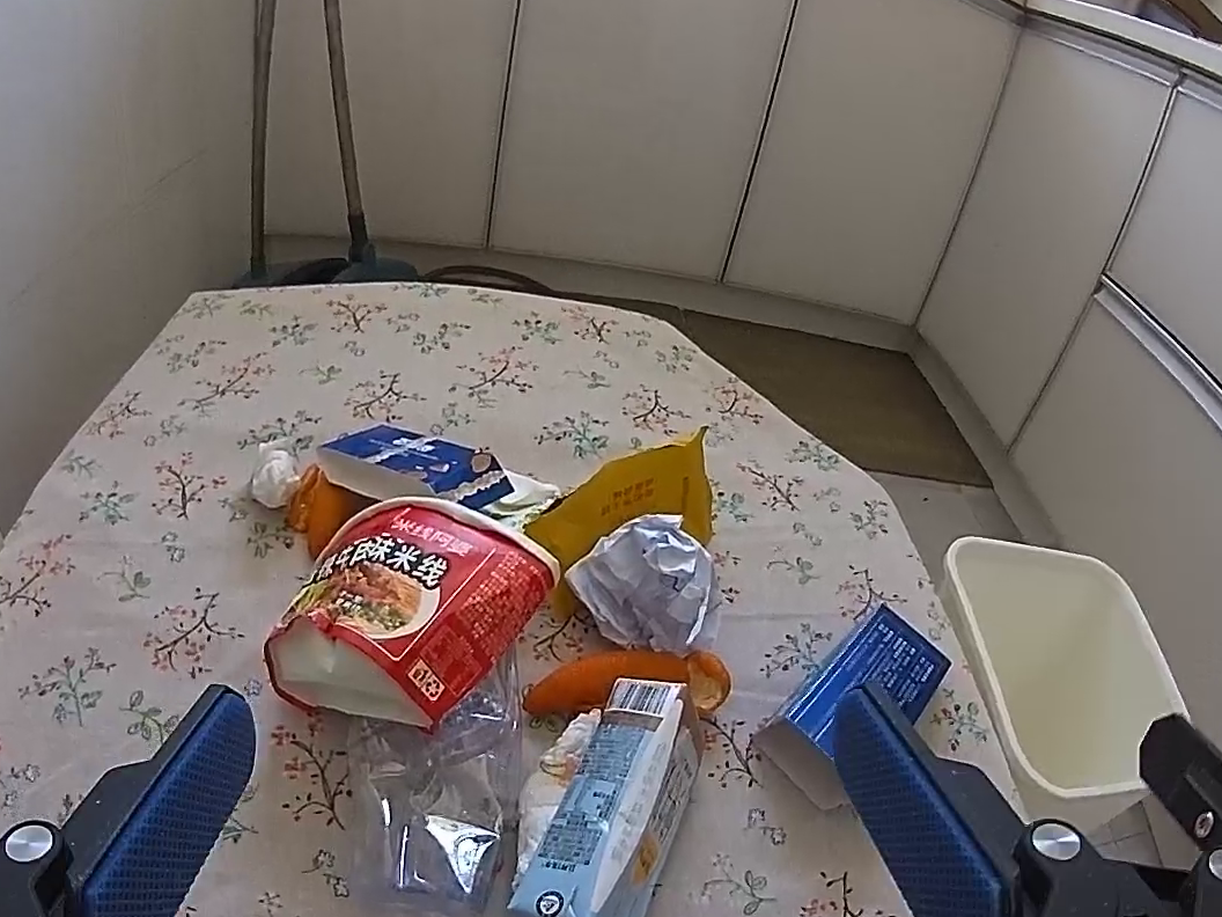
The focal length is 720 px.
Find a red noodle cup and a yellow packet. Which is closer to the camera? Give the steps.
Red noodle cup: at (421, 594), depth ≈ 29.0 cm
Yellow packet: at (665, 478), depth ≈ 41.4 cm
Comparison: 29.0 < 41.4
Closer: red noodle cup
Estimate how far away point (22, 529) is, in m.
0.37
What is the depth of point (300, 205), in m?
1.08
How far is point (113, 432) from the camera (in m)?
0.45
